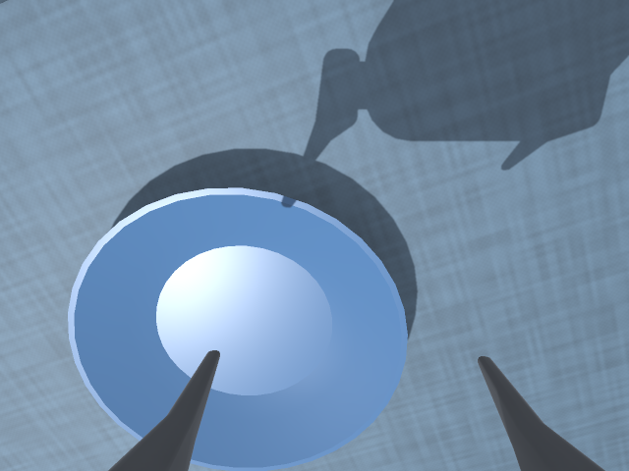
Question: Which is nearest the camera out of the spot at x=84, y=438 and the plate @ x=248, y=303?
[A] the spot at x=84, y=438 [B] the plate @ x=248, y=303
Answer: [B] the plate @ x=248, y=303

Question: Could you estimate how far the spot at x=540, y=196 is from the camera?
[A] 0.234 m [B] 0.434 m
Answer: [A] 0.234 m

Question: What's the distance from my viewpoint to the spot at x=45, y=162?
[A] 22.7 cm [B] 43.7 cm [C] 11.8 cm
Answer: [A] 22.7 cm

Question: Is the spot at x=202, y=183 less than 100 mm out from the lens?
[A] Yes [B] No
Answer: [B] No

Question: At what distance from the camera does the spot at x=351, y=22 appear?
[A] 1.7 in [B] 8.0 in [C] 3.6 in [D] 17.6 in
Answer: [B] 8.0 in

